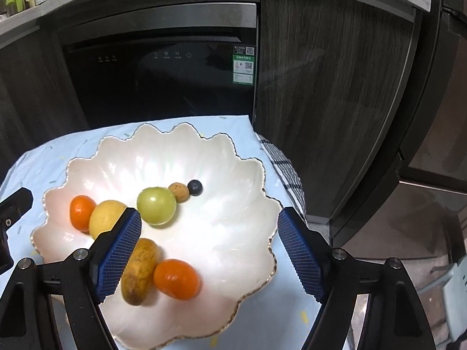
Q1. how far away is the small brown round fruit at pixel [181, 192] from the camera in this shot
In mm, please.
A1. 268

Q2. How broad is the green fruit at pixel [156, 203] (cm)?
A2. 4.7

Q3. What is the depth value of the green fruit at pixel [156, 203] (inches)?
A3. 9.2

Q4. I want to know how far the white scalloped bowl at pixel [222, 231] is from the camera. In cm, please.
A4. 24.1

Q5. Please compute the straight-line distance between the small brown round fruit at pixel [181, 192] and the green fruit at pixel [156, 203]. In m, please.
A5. 0.043

